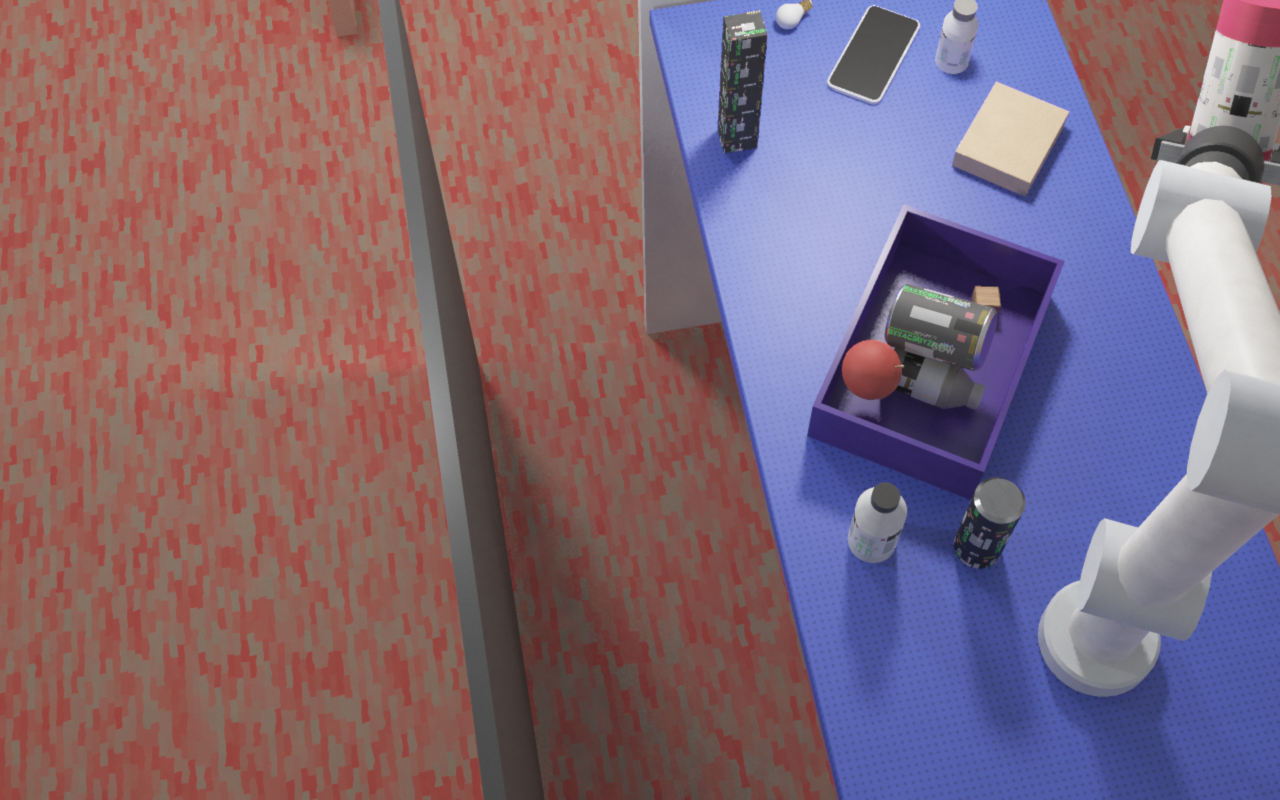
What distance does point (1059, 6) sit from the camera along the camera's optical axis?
10.524 feet

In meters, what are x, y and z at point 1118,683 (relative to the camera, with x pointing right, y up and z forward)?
(0.498, -0.295, 1.561)

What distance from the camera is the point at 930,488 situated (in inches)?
67.18

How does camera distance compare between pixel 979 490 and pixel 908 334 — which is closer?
pixel 979 490

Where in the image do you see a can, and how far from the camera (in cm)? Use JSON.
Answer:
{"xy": [989, 522], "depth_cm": 155.0}

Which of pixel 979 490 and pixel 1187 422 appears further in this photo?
pixel 1187 422

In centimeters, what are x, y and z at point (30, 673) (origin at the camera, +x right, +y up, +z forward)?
(-103.2, -46.3, 253.9)

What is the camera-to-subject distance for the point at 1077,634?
1.56 meters

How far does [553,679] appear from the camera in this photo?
2522 mm

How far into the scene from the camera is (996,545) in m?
1.60

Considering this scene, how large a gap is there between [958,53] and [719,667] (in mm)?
1106

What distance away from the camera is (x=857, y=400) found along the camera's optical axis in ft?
5.77

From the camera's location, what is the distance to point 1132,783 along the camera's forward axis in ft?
5.07

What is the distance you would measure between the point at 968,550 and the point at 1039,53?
753mm

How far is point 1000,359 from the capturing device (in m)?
1.78

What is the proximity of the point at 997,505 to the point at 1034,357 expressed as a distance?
0.30m

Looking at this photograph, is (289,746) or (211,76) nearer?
(289,746)

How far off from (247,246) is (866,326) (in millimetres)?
1559
